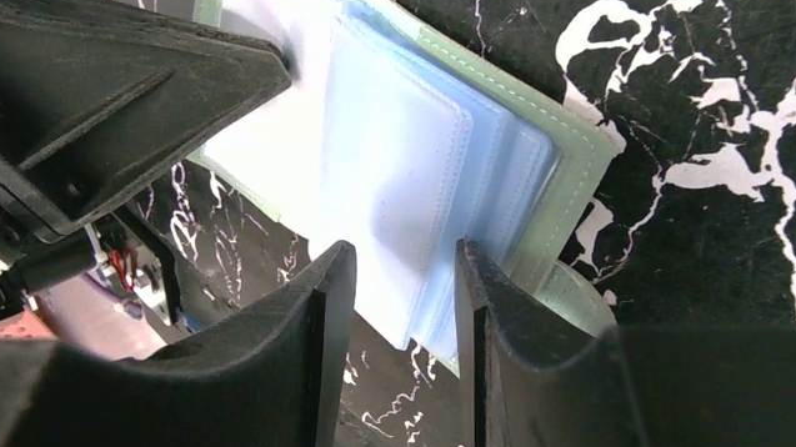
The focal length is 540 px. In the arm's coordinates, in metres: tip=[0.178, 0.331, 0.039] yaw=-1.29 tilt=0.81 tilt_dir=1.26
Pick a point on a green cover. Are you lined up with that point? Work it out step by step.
Green cover: pixel (586, 150)
Going straight down, the gripper lands at: (432, 233)
Error right in the picture ≈ 0.039 m
Error up in the picture ≈ 0.034 m
Picture right, in the arm's axes = (cos(yaw), sin(yaw)) = (cos(-1.29), sin(-1.29)) = (0.277, -0.961)
Picture up, in the arm's axes = (-sin(yaw), cos(yaw)) = (0.961, 0.277)
Move = error right · picture right + error up · picture up = 0.039 · (0.277, -0.961) + 0.034 · (0.961, 0.277) = (0.043, -0.028) m
Target = tip + move = (0.178, 0.331) + (0.043, -0.028) = (0.221, 0.303) m
Distance to move = √(0.043² + (-0.028)²) = 0.051 m
Lined up (within 0.02 m)? 0.051 ≥ 0.02, so no
